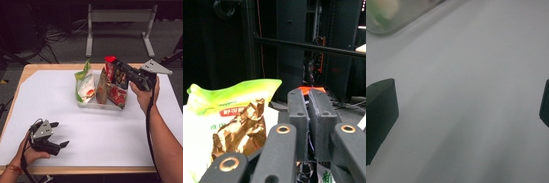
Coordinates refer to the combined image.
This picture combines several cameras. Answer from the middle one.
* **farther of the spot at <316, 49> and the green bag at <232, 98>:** spot at <316, 49>
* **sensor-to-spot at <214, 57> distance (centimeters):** 131
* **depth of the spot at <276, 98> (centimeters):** 188
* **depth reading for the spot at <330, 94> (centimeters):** 194
